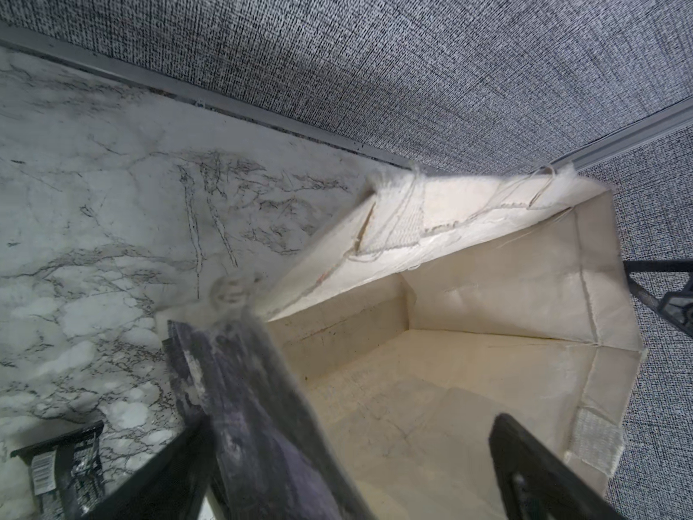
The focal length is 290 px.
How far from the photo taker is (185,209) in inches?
12.95

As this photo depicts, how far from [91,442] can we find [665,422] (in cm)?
90.3

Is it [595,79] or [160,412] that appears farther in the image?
[595,79]

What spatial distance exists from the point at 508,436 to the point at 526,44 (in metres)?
0.46

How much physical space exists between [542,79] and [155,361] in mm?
602

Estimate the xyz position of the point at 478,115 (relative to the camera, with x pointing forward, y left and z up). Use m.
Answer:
(0.483, -0.218, 0.223)

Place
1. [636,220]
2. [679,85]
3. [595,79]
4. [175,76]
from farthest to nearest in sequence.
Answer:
1. [636,220]
2. [679,85]
3. [595,79]
4. [175,76]

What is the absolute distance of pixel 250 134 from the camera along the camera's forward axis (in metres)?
0.40

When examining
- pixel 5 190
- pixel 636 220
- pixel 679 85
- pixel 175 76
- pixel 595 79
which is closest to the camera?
pixel 5 190

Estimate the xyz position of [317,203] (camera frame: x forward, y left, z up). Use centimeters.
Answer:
(43.9, 4.3, 8.0)

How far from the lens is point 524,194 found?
19.7cm

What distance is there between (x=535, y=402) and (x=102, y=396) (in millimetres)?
389

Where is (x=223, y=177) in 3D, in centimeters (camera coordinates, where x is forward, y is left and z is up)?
(36.2, 15.4, 9.6)

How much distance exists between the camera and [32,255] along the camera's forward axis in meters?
0.25

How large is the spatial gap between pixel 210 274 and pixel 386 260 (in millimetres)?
252

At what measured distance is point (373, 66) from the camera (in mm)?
374

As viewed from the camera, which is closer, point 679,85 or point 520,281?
point 520,281

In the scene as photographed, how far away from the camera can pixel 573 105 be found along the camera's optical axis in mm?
488

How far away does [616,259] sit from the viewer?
26.4 centimetres

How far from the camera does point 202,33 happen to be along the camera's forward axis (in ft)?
1.04

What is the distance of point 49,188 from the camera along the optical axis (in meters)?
0.27

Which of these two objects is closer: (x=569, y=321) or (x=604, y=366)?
(x=604, y=366)

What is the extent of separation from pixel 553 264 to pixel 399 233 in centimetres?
24.8
